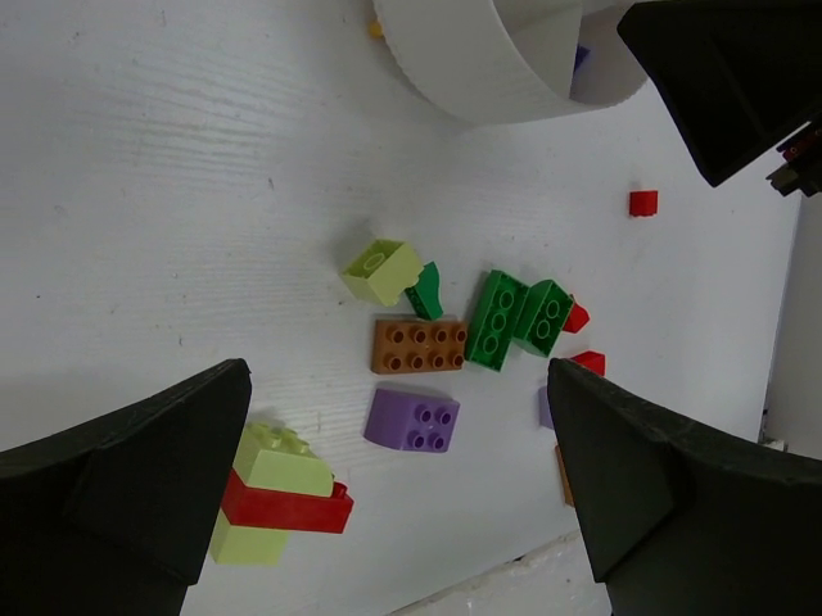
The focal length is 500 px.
Which direction, right or left, would you tug the pale yellow-green brick at (272, 461) to get it farther from the middle of the image?

Left

If you flipped this picture across its vertical axis, on which side of the purple brick at (406, 422) would the pale yellow-green brick at (272, 461) be: left or right?

Right

